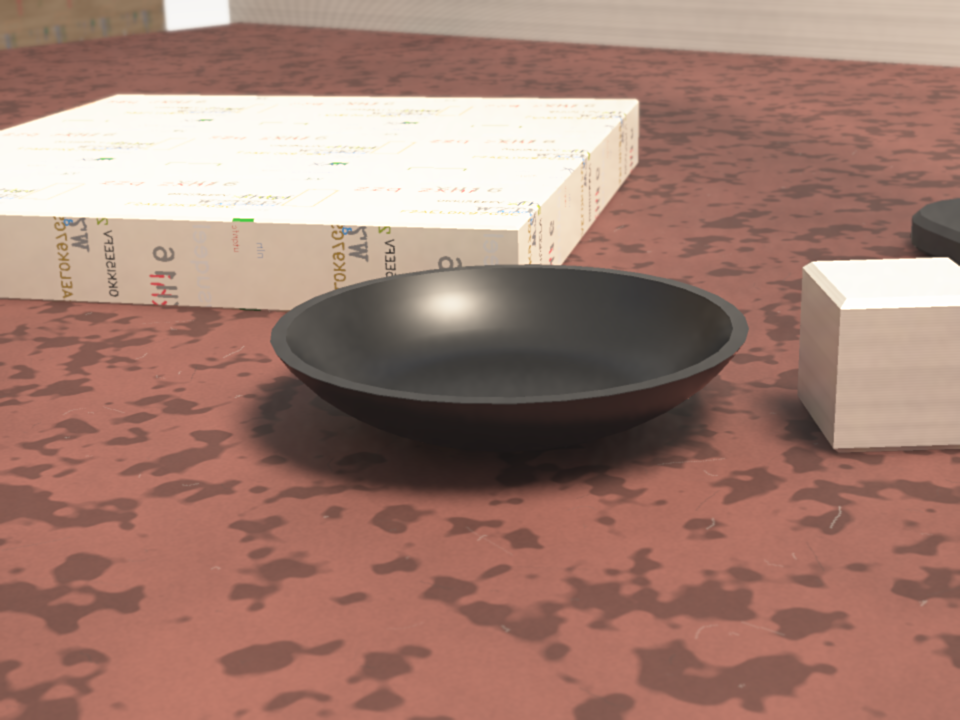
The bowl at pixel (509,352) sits 0.319 metres from the camera.
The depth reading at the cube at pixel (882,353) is 0.264 metres.
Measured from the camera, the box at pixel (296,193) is 0.390 metres away.
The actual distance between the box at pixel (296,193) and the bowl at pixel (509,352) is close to 0.099 metres.
